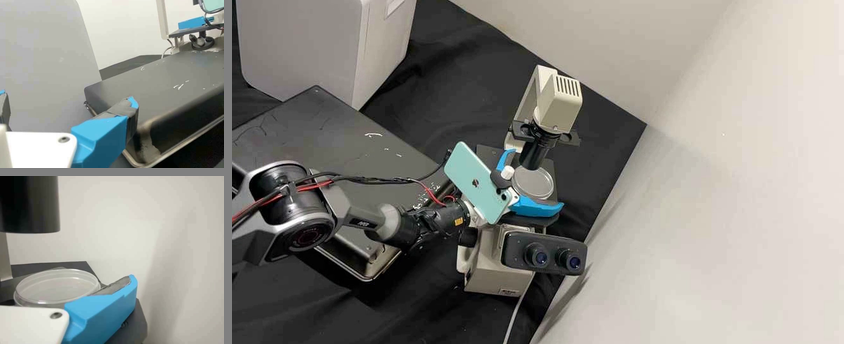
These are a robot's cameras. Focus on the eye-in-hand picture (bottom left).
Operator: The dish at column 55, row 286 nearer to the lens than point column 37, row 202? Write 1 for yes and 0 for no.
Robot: 0
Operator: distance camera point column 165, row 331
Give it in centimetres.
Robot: Roughly 30.3 centimetres from the viewpoint.
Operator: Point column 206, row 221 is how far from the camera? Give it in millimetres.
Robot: Roughly 234 millimetres.
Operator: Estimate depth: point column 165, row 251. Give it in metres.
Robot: Approximately 0.292 metres.
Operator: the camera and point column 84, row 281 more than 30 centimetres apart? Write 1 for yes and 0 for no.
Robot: 0
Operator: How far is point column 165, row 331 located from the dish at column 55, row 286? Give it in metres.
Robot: About 0.245 metres.
